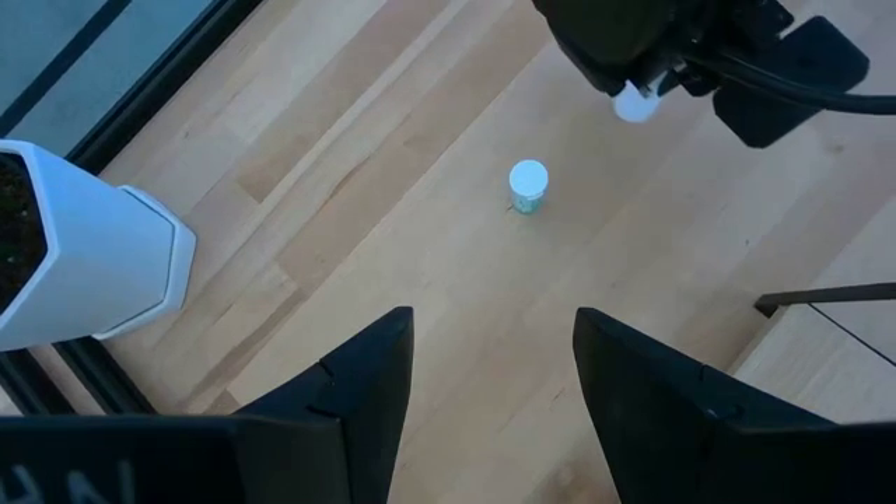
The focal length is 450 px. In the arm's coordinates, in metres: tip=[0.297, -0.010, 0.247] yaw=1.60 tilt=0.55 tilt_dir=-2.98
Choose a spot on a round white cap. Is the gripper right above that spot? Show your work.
Round white cap: pixel (529, 172)
Where the gripper would land: (492, 344)
Offset right in the picture ≈ 0.028 m
Offset up in the picture ≈ 0.116 m
Picture right, in the arm's axes = (cos(yaw), sin(yaw)) = (cos(1.60), sin(1.60)) = (-0.029, 1.000)
Picture up, in the arm's axes = (-sin(yaw), cos(yaw)) = (-1.000, -0.029)
Move = offset right × picture right + offset up × picture up = 0.028 × (-0.029, 1.000) + 0.116 × (-1.000, -0.029) = (-0.117, 0.025) m
Goal = tip + move = (0.297, -0.010) + (-0.117, 0.025) = (0.180, 0.015) m
Length of the move = √((-0.117)² + 0.025²) = 0.120 m
Lined up (within 0.02 m)? 0.120 ≥ 0.02, so no
